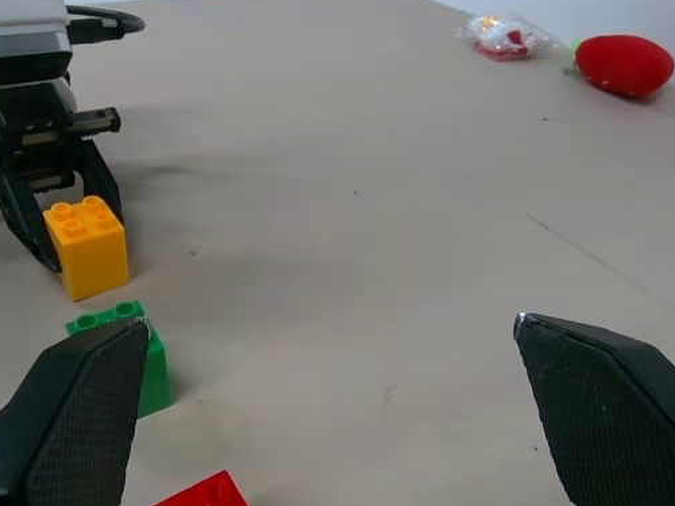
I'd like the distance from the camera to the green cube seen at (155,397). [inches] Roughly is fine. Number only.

8

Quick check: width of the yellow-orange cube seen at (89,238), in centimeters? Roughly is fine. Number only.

3

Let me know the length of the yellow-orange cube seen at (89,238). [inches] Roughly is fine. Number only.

2

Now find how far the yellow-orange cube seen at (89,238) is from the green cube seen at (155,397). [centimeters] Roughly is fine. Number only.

9

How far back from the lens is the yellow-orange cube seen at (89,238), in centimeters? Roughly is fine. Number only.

25

